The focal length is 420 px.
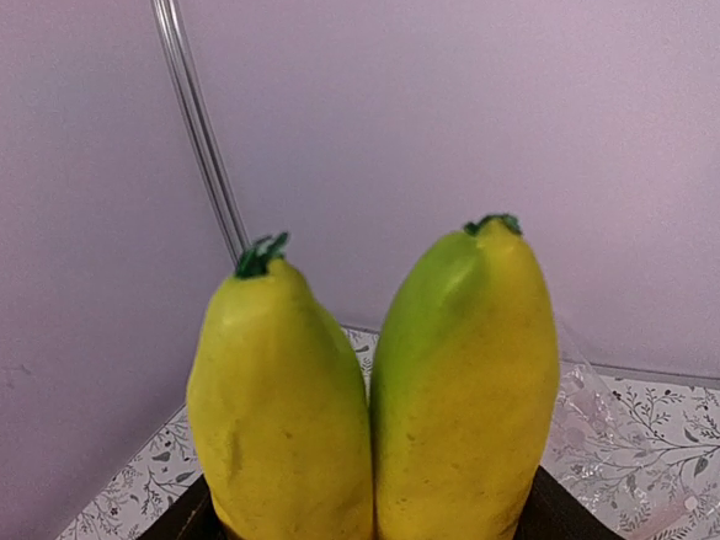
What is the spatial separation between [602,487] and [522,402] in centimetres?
45.5

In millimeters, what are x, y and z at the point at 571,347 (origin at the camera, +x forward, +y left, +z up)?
(517, -288, -106)

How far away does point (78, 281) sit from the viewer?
0.51m

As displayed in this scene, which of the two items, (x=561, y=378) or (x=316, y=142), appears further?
(x=316, y=142)

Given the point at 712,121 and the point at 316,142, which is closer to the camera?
the point at 712,121

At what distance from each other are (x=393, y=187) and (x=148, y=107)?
41.0cm

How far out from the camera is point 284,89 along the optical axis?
55.3cm

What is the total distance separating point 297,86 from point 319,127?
67 millimetres

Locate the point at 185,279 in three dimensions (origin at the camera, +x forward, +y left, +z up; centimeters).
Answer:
(68.7, 30.3, -1.7)

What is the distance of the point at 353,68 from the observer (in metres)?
0.49

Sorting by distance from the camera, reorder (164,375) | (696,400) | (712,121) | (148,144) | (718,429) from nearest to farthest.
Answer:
(712,121)
(718,429)
(696,400)
(148,144)
(164,375)

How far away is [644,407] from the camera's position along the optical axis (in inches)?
17.15

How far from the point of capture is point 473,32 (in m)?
0.40

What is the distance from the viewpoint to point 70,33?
1.412 ft

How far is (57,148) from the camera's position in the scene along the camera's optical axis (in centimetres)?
45.6

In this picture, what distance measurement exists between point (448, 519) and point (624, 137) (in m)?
0.45

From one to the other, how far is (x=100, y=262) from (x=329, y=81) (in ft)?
1.37

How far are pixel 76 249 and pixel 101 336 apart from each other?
137mm

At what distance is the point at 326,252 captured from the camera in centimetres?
67.8

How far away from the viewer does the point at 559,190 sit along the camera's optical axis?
17.47 inches

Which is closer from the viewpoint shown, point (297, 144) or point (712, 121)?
point (712, 121)

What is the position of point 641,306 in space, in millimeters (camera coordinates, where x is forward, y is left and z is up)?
(456, -363, -48)

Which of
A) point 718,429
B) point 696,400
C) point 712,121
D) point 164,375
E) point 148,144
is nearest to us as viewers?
point 712,121
